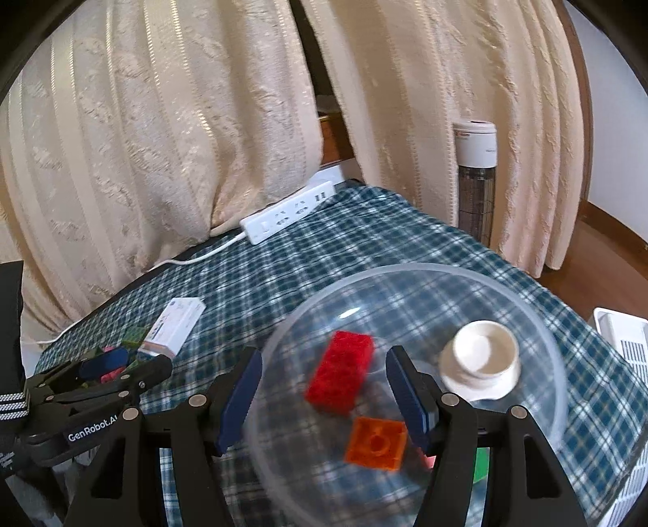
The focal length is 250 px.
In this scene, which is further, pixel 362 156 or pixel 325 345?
pixel 362 156

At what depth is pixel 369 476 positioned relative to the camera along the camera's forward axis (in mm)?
126

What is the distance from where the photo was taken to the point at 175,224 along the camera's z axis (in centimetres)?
40.3

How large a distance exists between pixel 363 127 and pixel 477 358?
482mm

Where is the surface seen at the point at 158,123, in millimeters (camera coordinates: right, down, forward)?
(-273, -264, 274)

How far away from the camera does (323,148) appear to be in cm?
48.3

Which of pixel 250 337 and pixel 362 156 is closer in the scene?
pixel 250 337

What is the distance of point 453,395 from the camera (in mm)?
76

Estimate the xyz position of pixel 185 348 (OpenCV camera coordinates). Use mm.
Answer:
(-170, 76, 262)

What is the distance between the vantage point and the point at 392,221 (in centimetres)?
35.1

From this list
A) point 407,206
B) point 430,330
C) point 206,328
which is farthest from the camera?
point 407,206

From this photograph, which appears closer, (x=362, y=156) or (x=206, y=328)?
(x=206, y=328)

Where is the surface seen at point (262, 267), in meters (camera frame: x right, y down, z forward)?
(-0.090, -0.025, 0.346)

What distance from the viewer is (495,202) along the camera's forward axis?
0.64 m

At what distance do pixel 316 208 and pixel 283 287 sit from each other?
0.682ft

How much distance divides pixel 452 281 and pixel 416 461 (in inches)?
5.93

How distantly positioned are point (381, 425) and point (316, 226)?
1.047ft

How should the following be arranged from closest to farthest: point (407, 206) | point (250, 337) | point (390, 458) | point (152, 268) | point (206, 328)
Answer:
1. point (390, 458)
2. point (250, 337)
3. point (206, 328)
4. point (407, 206)
5. point (152, 268)

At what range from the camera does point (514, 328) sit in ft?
0.55

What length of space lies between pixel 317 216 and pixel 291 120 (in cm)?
17.5

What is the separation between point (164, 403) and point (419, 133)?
576 millimetres

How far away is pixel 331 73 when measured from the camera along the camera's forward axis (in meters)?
0.35

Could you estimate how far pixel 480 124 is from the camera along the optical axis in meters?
0.36
